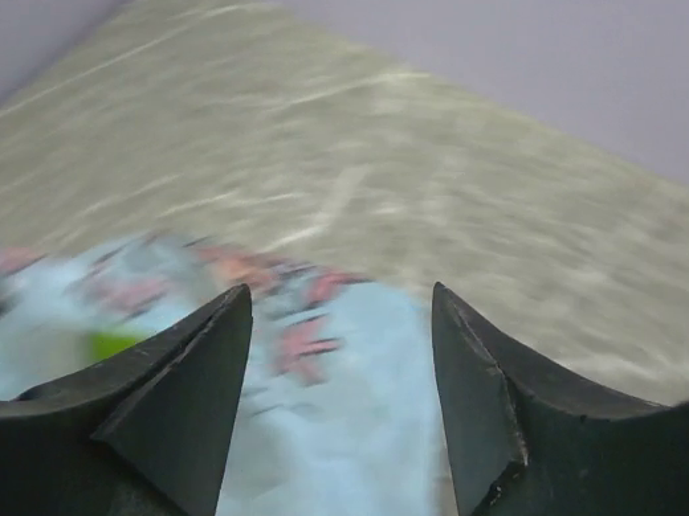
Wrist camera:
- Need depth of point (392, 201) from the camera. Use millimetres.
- 571 millimeters
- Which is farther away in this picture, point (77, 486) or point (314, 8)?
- point (314, 8)
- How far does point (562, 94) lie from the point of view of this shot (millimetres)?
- 569 millimeters
